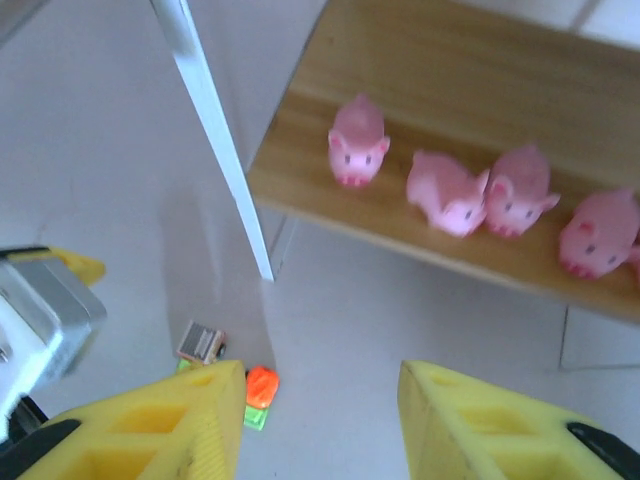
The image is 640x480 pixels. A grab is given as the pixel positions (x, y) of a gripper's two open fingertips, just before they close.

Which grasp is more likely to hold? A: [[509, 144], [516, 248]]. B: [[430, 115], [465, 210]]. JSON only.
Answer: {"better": "A", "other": "finger_hits_object"}

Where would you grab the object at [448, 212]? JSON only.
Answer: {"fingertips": [[496, 142], [503, 248]]}

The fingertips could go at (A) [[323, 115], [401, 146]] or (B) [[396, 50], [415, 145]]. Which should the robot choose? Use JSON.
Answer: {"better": "A", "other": "misses"}

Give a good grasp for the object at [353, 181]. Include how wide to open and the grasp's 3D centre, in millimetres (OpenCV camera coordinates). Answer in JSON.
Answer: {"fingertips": [[308, 146], [399, 145]], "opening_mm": 53, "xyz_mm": [21, -55, 230]}

